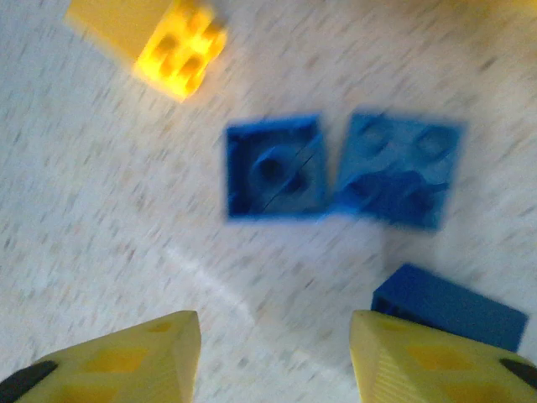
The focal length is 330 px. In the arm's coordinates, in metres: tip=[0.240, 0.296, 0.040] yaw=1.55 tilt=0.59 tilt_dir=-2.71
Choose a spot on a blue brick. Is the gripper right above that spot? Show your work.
Blue brick: at (277, 168)
Spot straight below the gripper: (296, 303)
Error right in the picture ~ -0.001 m
Error up in the picture ~ 0.047 m
Picture right, in the arm's axes = (cos(yaw), sin(yaw)) = (cos(1.55), sin(1.55)) = (0.021, 1.000)
Picture up, in the arm's axes = (-sin(yaw), cos(yaw)) = (-1.000, 0.021)
Move = error right * picture right + error up * picture up = -0.001 * (0.021, 1.000) + 0.047 * (-1.000, 0.021) = (-0.047, 0.000) m
New position = tip + move = (0.240, 0.296) + (-0.047, 0.000) = (0.193, 0.296) m
Distance to move = sqrt((-0.047)**2 + 0.000**2) = 0.047 m
Lined up (within 0.02 m)? 0.047 >= 0.02, so no
